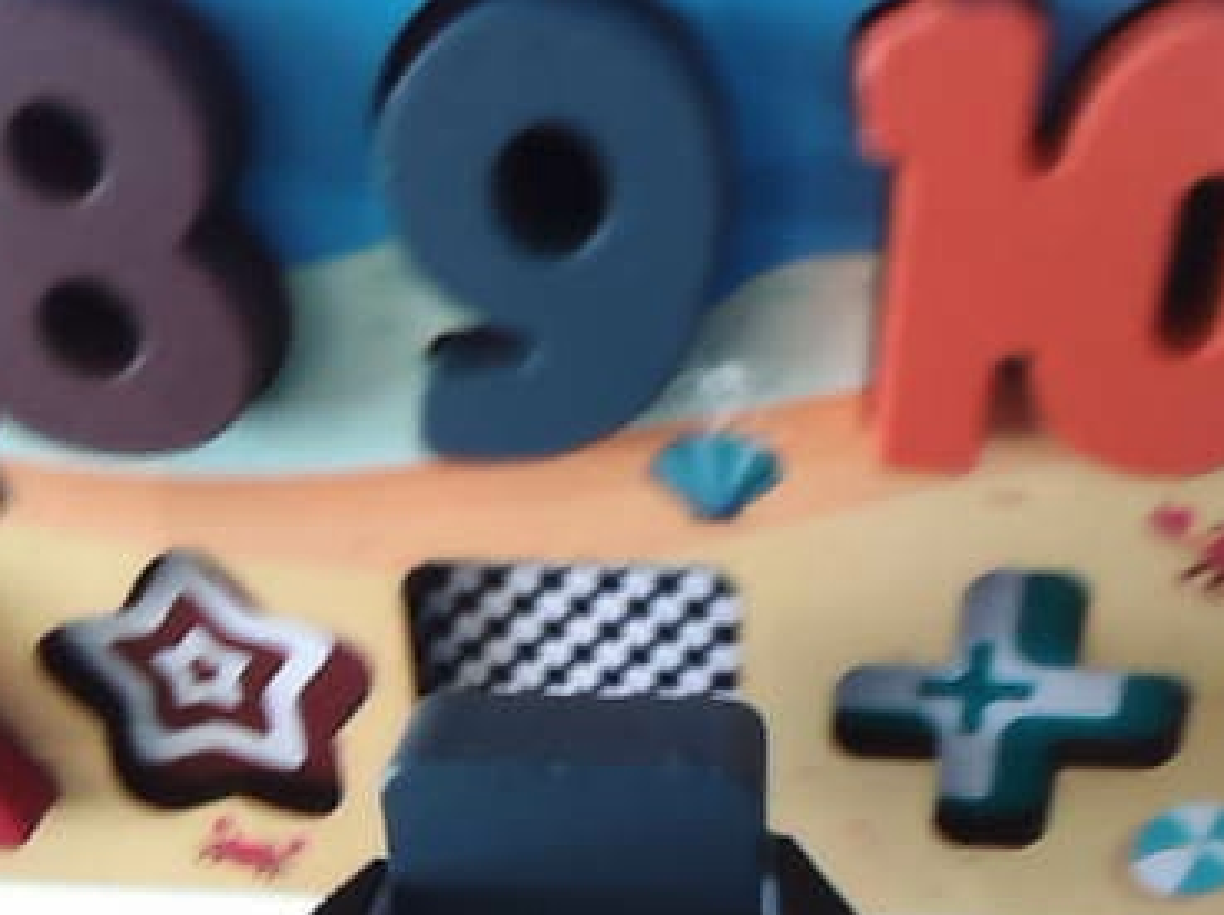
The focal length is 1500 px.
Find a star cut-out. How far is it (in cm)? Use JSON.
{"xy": [220, 697], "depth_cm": 17.0}
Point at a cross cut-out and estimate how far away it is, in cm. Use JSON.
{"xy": [1016, 714], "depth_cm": 16.4}
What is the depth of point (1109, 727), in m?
0.164
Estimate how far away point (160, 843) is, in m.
0.177
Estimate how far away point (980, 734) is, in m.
0.166
